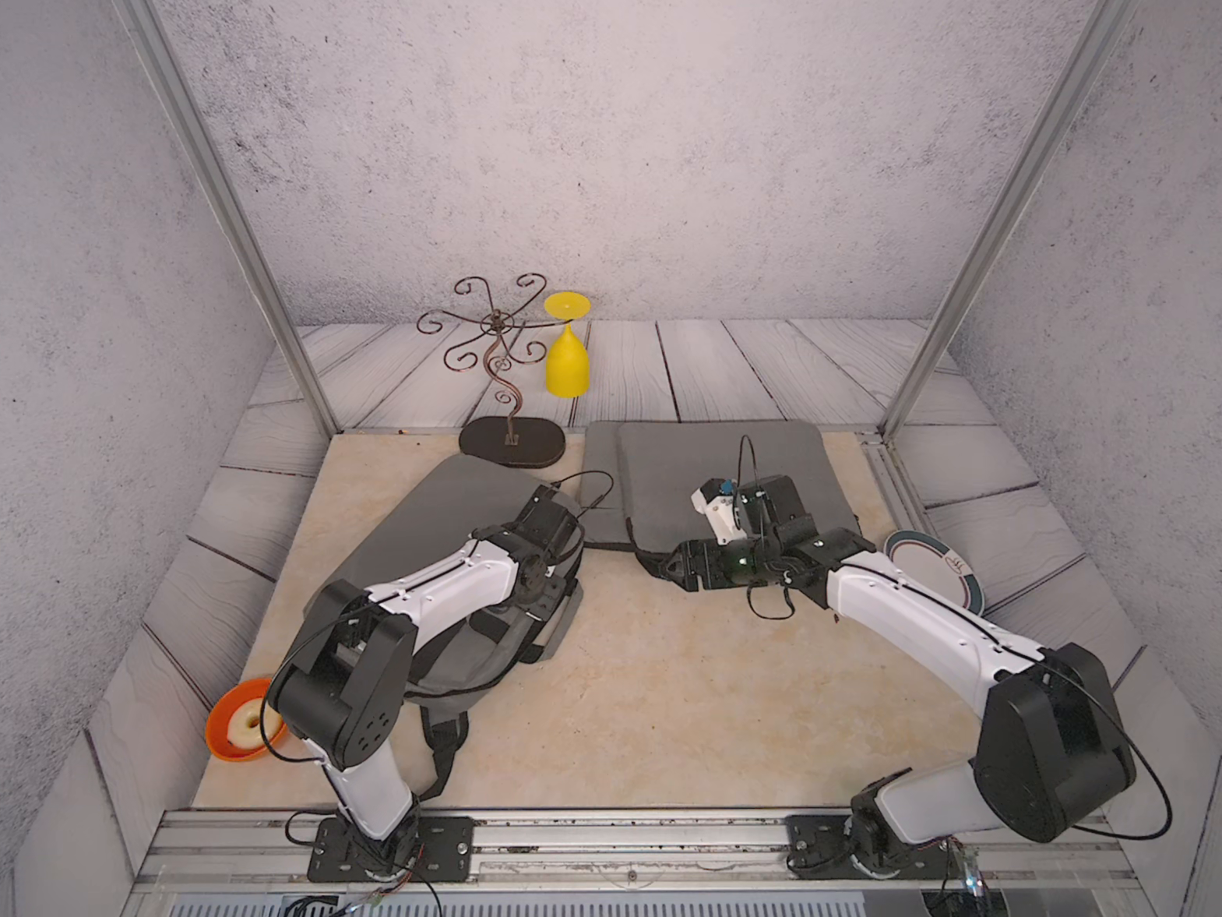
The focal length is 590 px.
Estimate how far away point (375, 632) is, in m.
0.47
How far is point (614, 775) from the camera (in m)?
0.81
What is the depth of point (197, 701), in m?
0.84
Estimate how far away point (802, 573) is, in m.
0.62
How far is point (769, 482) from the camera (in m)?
0.68
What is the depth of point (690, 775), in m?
0.81
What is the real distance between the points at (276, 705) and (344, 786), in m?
0.12
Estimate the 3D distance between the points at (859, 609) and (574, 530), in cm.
35.1
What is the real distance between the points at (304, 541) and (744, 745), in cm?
81.4
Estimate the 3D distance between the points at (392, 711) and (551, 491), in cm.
58.1
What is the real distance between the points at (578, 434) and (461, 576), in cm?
68.3
